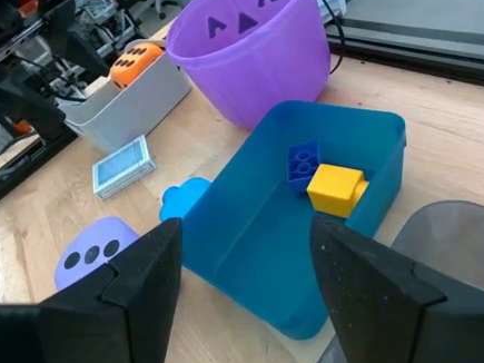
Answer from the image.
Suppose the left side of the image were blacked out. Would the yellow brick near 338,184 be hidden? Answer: No.
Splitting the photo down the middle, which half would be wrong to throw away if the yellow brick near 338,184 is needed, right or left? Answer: Right.
